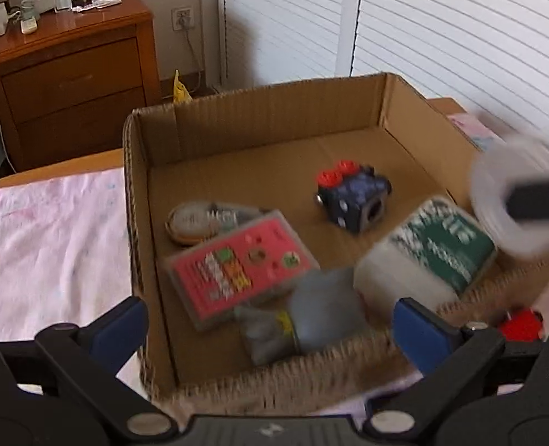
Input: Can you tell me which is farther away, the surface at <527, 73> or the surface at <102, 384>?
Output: The surface at <527, 73>.
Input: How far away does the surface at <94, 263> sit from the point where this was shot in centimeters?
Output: 29.9 cm.
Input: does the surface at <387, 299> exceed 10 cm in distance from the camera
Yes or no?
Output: Yes.
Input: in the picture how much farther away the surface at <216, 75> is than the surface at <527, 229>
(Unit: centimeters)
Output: 141.2 cm.
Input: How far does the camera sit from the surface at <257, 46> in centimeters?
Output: 121.3 cm.
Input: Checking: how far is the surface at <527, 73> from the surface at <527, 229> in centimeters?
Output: 44.3 cm.
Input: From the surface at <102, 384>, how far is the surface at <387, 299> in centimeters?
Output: 18.8 cm.
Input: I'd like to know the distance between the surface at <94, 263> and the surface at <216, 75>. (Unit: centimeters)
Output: 140.8 cm.
